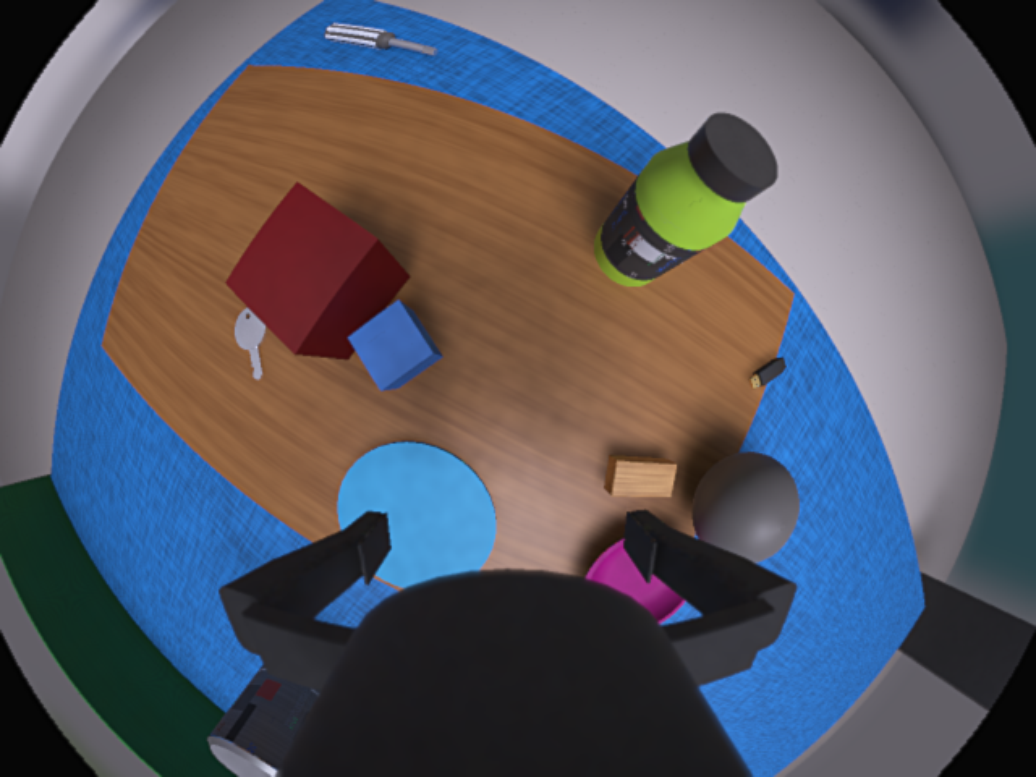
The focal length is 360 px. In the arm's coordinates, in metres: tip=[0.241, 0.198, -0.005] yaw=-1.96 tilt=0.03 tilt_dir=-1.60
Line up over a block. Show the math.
Block: at (640, 476)
Going straight down, the gripper lands at: (503, 481)
Offset right in the picture ~ 0.074 m
Offset up in the picture ~ 0.003 m
Picture right, in the arm's axes = (cos(yaw), sin(yaw)) = (cos(-1.96), sin(-1.96)) = (-0.379, -0.925)
Picture up, in the arm's axes = (-sin(yaw), cos(yaw)) = (0.925, -0.379)
Move = offset right * picture right + offset up * picture up = 0.074 * (-0.379, -0.925) + 0.003 * (0.925, -0.379) = (-0.025, -0.070) m
Goal = tip + move = (0.241, 0.198) + (-0.025, -0.070) = (0.216, 0.128) m
Length of the move = sqrt((-0.025)**2 + (-0.070)**2) = 0.074 m
Lined up before moving (within 0.02 m)? 0.074 >= 0.02, so no
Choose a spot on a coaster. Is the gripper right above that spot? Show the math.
Coaster: at (421, 510)
Going straight down, the gripper lands at: (503, 481)
Offset right in the picture ~ -0.047 m
Offset up in the picture ~ -0.017 m
Picture right, in the arm's axes = (cos(yaw), sin(yaw)) = (cos(-1.96), sin(-1.96)) = (-0.379, -0.925)
Picture up, in the arm's axes = (-sin(yaw), cos(yaw)) = (0.925, -0.379)
Move = offset right * picture right + offset up * picture up = -0.047 * (-0.379, -0.925) + (-0.017) * (0.925, -0.379) = (0.002, 0.050) m
Goal = tip + move = (0.241, 0.198) + (0.002, 0.050) = (0.243, 0.248) m
Length of the move = sqrt(0.002**2 + 0.050**2) = 0.050 m
Lined up (within 0.02 m)? 0.050 >= 0.02, so no
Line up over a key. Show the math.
Key: at (251, 339)
Going straight down, the gripper lands at: (503, 481)
Offset right in the picture ~ -0.159 m
Offset up in the picture ~ 0.083 m
Picture right, in the arm's axes = (cos(yaw), sin(yaw)) = (cos(-1.96), sin(-1.96)) = (-0.379, -0.925)
Picture up, in the arm's axes = (-sin(yaw), cos(yaw)) = (0.925, -0.379)
Move = offset right * picture right + offset up * picture up = -0.159 * (-0.379, -0.925) + 0.083 * (0.925, -0.379) = (0.137, 0.116) m
Goal = tip + move = (0.241, 0.198) + (0.137, 0.116) = (0.378, 0.314) m
Length of the move = sqrt(0.137**2 + 0.116**2) = 0.180 m
Lined up before moving (within 0.02 m)? 0.180 >= 0.02, so no
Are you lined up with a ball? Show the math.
Ball: at (747, 505)
Going straight down, the gripper lands at: (503, 481)
Offset right in the picture ~ 0.118 m
Offset up in the picture ~ -0.005 m
Picture right, in the arm's axes = (cos(yaw), sin(yaw)) = (cos(-1.96), sin(-1.96)) = (-0.379, -0.925)
Picture up, in the arm's axes = (-sin(yaw), cos(yaw)) = (0.925, -0.379)
Move = offset right * picture right + offset up * picture up = 0.118 * (-0.379, -0.925) + (-0.005) * (0.925, -0.379) = (-0.049, -0.107) m
Goal = tip + move = (0.241, 0.198) + (-0.049, -0.107) = (0.192, 0.091) m
Length of the move = sqrt((-0.049)**2 + (-0.107)**2) = 0.118 m
Lined up (within 0.02 m)? 0.118 >= 0.02, so no
